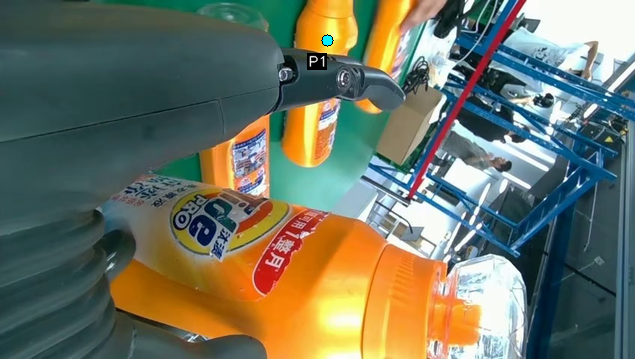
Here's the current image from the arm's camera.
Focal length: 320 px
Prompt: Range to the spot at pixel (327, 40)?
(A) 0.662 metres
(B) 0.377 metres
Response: B

